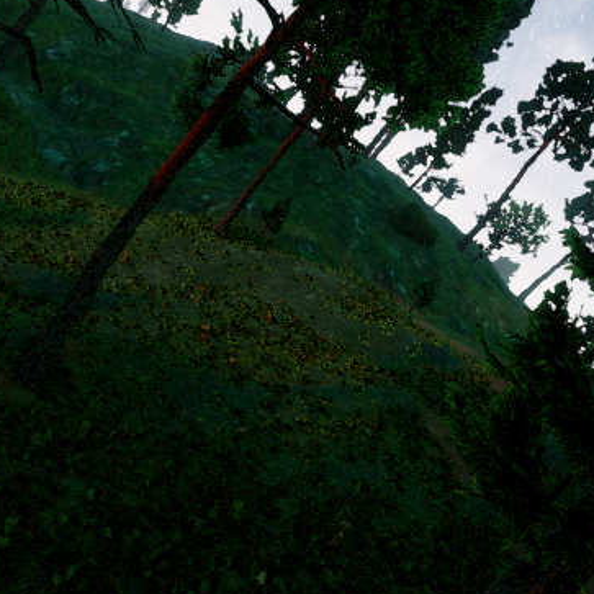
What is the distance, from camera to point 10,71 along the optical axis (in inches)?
1814

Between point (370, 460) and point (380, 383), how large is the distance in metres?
7.15

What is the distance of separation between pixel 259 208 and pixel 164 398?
91.9 feet

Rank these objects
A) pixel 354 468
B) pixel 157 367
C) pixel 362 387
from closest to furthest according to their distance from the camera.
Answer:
pixel 354 468
pixel 157 367
pixel 362 387

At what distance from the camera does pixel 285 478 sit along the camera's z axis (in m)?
14.5

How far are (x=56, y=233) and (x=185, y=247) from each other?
7615mm

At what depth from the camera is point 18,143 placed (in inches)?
1416

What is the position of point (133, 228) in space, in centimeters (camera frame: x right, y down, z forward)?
(-448, -184, 1389)

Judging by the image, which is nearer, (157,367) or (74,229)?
(157,367)

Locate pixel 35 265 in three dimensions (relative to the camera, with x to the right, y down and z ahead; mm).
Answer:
(-11393, -1324, 21649)

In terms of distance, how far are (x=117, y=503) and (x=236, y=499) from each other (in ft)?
8.53

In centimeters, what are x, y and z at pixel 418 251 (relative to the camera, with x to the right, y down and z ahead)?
(1230, -464, 5660)

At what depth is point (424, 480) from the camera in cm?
1631

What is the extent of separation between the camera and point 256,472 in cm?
1432

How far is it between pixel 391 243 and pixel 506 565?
41456 millimetres

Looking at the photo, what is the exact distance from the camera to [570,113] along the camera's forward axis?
7026cm

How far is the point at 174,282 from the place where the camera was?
27.4 meters

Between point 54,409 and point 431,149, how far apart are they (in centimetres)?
6749

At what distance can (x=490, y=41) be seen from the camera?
72.7m

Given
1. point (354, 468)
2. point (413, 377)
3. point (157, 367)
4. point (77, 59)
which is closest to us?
point (354, 468)

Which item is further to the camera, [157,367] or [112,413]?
[157,367]

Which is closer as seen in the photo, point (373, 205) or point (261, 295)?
point (261, 295)

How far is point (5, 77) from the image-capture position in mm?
41889
